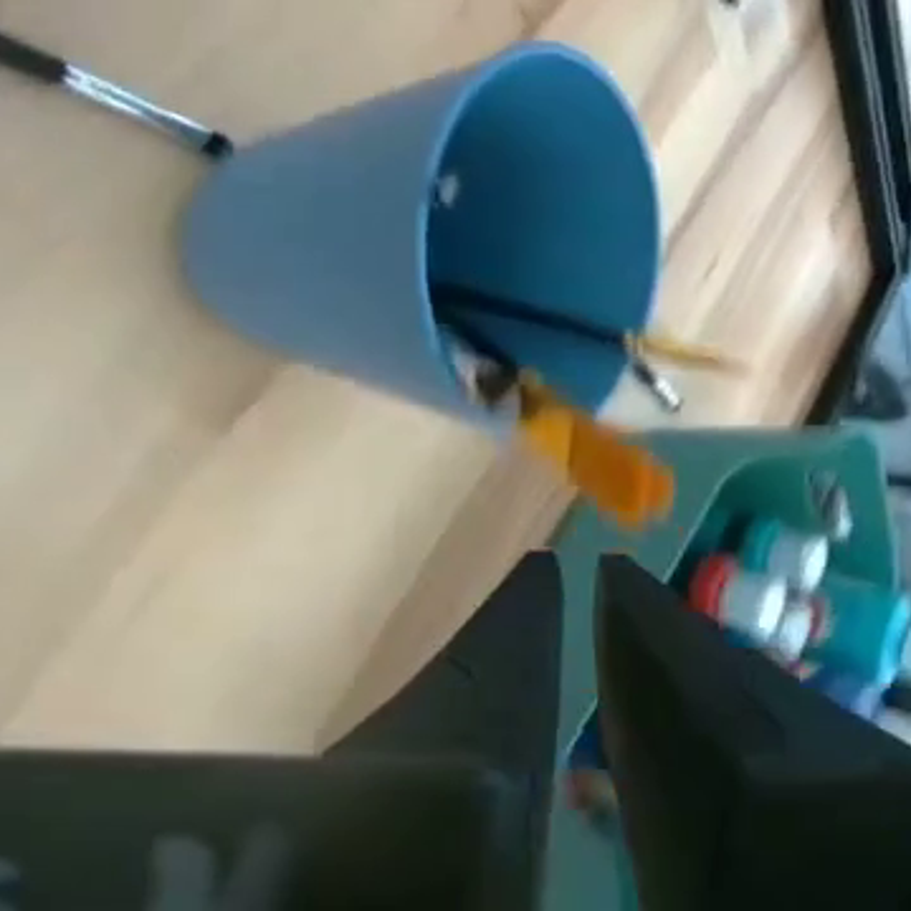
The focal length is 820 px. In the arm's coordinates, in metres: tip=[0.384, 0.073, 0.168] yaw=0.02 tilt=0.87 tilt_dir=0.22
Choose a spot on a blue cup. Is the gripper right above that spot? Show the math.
Blue cup: at (474, 185)
Spot straight below the gripper: (52, 437)
Gap right in the image ≈ 0.082 m
Gap up in the image ≈ 0.067 m
Image right, in the arm's axes = (cos(yaw), sin(yaw)) = (cos(0.02), sin(0.02)) = (1.000, 0.020)
Image up, in the arm's axes = (-sin(yaw), cos(yaw)) = (-0.020, 1.000)
Move = gap right × image right + gap up × image up = 0.082 × (1.000, 0.020) + 0.067 × (-0.020, 1.000) = (0.081, 0.069) m
Goal = tip + move = (0.384, 0.073) + (0.081, 0.069) = (0.465, 0.142) m
Distance to move = √(0.081² + 0.069²) = 0.106 m
Lined up (within 0.02 m)? 0.106 ≥ 0.02, so no
